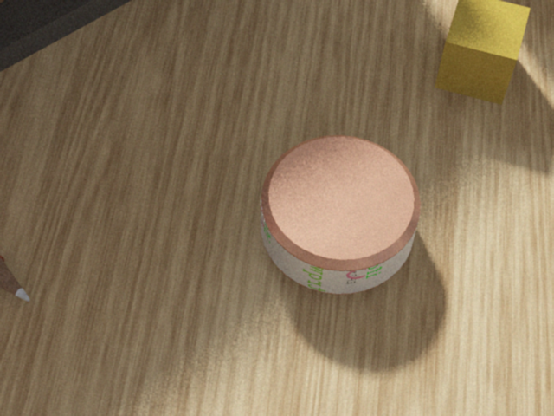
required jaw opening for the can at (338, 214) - 0.083 metres
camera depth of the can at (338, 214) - 0.527 metres
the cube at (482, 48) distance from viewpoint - 0.580 metres
